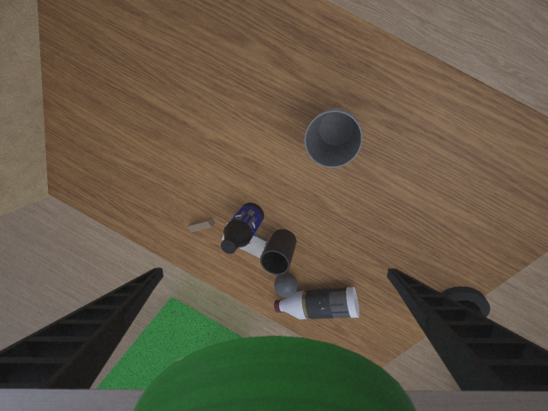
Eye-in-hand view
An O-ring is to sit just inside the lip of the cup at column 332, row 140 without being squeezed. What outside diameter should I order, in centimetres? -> 8 cm.
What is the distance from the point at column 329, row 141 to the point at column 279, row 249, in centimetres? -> 23 cm.
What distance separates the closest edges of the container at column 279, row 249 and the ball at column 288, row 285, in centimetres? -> 5 cm.
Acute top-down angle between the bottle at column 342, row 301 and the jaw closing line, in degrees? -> 20°.
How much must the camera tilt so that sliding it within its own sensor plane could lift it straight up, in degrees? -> 59°.
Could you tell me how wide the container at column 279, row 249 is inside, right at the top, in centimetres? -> 5 cm.
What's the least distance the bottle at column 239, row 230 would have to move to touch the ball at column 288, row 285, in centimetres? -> 13 cm.
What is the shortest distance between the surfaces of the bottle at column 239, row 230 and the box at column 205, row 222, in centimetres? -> 8 cm.
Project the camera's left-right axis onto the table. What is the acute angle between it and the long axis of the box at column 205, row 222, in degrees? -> 22°.
